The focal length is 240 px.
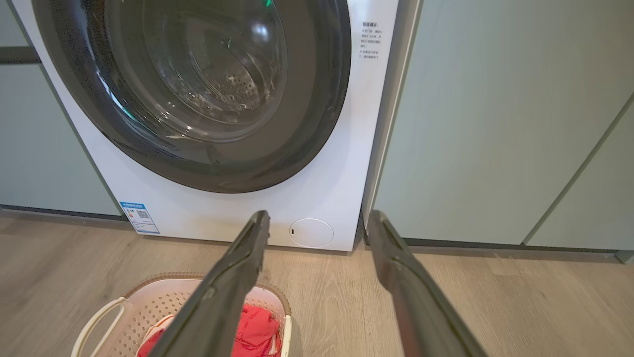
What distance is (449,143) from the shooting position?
0.472 meters

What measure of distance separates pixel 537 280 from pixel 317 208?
24.58 inches

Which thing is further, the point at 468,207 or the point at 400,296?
the point at 468,207

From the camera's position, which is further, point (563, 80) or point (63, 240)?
point (63, 240)

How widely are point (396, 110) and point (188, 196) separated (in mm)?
490

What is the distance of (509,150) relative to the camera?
0.481 meters

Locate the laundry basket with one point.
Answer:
(149, 307)

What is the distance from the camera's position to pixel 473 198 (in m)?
0.551

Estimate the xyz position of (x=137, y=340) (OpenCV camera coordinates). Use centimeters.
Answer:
(-31.3, 28.9, 41.5)

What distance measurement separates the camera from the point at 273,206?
0.571 meters

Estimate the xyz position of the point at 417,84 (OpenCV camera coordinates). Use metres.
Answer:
(0.172, -0.156, 0.411)

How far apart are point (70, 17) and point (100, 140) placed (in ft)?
0.765

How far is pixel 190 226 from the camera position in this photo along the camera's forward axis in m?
0.639

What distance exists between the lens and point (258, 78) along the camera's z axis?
1.384 ft

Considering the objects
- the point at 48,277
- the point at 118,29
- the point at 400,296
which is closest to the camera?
the point at 400,296

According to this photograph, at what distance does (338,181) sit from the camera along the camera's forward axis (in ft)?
1.702

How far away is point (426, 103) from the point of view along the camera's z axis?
430 millimetres

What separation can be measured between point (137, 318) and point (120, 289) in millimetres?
221
